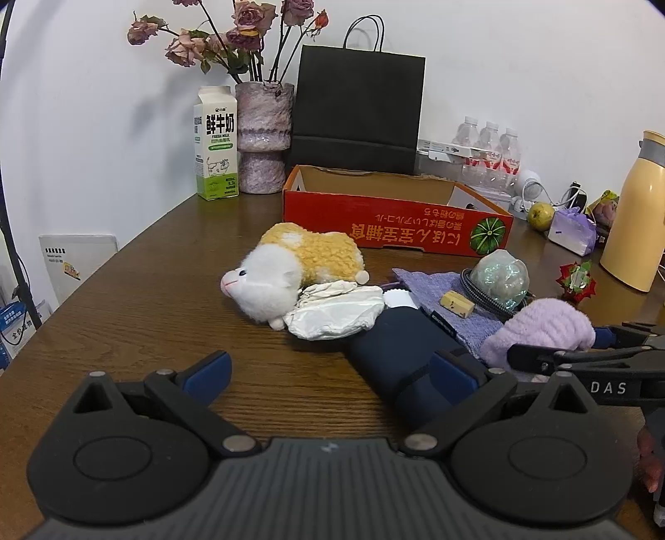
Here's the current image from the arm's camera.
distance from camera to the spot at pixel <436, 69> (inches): 23.1
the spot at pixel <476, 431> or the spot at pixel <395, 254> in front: spot at pixel <476, 431>
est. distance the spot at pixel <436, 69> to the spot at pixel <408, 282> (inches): 23.8
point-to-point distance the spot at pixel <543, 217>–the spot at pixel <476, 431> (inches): 27.5
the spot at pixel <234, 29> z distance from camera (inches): 15.2
